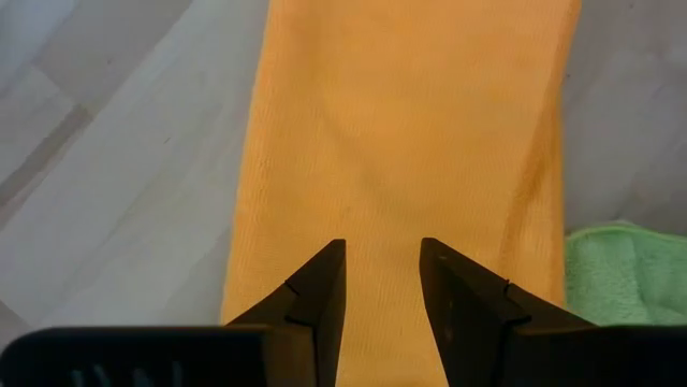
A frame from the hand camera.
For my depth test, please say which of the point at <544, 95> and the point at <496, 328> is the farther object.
point at <544, 95>
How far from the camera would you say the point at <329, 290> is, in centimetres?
7.6
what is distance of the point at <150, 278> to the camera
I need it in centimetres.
18.1
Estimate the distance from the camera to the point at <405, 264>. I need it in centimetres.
17.5
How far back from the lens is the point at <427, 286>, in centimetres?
9.6
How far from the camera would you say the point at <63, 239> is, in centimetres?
18.3
